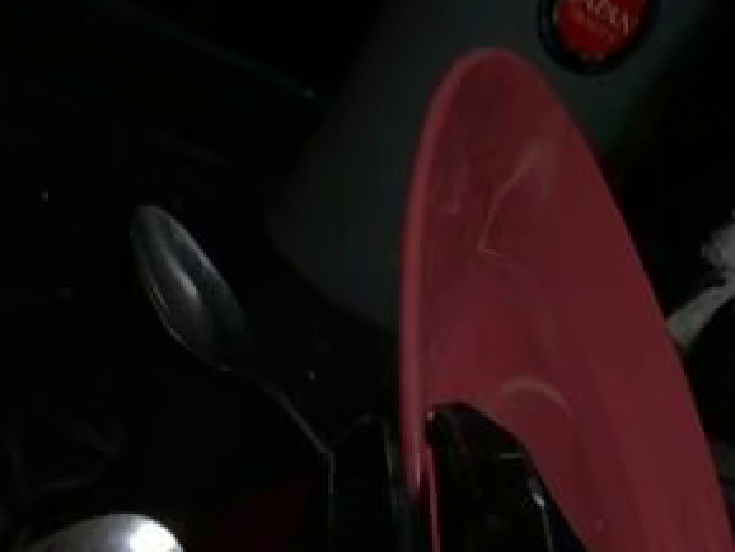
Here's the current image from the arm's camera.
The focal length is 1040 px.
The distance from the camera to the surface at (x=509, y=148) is 20.6 centimetres.
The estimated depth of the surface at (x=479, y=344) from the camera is 20.0 centimetres.
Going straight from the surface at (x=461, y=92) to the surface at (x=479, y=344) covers 5.6 centimetres.
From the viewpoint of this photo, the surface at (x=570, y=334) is 23.0 centimetres away.
